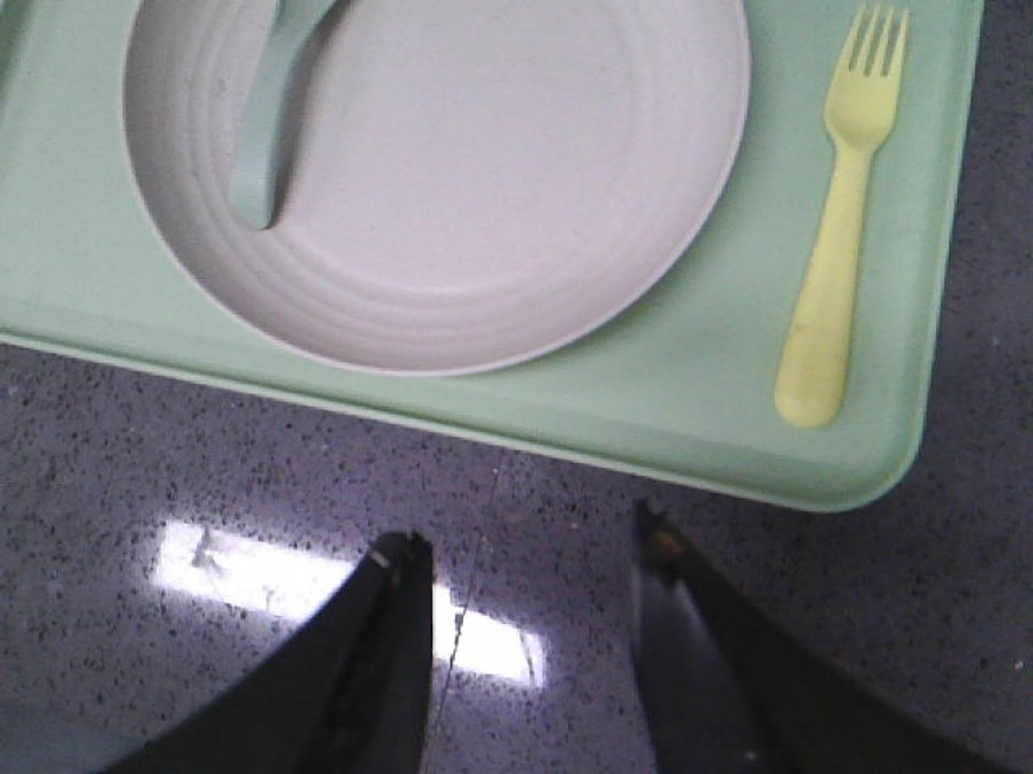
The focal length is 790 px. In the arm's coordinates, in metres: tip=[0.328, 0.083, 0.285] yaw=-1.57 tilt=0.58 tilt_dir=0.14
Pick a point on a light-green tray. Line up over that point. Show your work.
Light-green tray: at (662, 395)
Where the gripper would land: (574, 557)
Offset right in the picture: about 0.034 m
Offset up in the picture: about 0.057 m
Picture right, in the arm's axes = (cos(yaw), sin(yaw)) = (cos(-1.57), sin(-1.57)) = (0.001, -1.000)
Picture up, in the arm's axes = (-sin(yaw), cos(yaw)) = (1.000, 0.001)
Move = offset right * picture right + offset up * picture up = 0.034 * (0.001, -1.000) + 0.057 * (1.000, 0.001) = (0.057, -0.034) m
Goal = tip + move = (0.328, 0.083) + (0.057, -0.034) = (0.385, 0.049) m
Distance to move = sqrt(0.057^2 + (-0.034)^2) = 0.066 m
Lined up already (within 0.02 m)? 0.066 >= 0.02, so no
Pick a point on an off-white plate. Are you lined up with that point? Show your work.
Off-white plate: at (510, 162)
Where the gripper would land: (574, 557)
Offset right in the picture: about -0.018 m
Offset up in the picture: about 0.149 m
Picture right, in the arm's axes = (cos(yaw), sin(yaw)) = (cos(-1.57), sin(-1.57)) = (0.001, -1.000)
Picture up, in the arm's axes = (-sin(yaw), cos(yaw)) = (1.000, 0.001)
Move = offset right * picture right + offset up * picture up = -0.018 * (0.001, -1.000) + 0.149 * (1.000, 0.001) = (0.149, 0.018) m
Goal = tip + move = (0.328, 0.083) + (0.149, 0.018) = (0.477, 0.101) m
Distance to move = sqrt(0.149^2 + 0.018^2) = 0.150 m
Lined up (within 0.02 m)? 0.150 >= 0.02, so no
